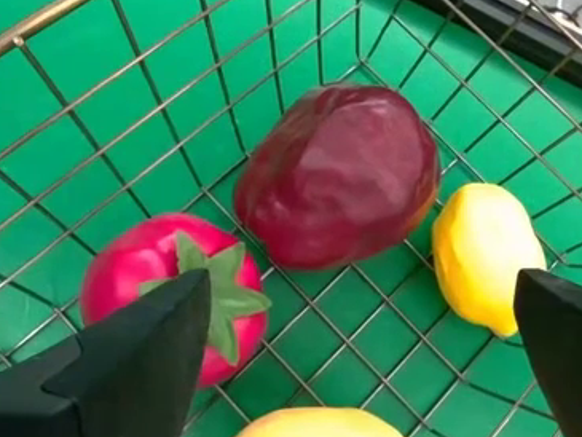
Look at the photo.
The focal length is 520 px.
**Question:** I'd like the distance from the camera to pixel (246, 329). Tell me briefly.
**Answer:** 197 millimeters, roughly.

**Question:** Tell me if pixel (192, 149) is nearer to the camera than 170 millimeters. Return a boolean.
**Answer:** false

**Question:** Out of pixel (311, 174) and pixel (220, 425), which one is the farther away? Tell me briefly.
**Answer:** Pixel (220, 425).

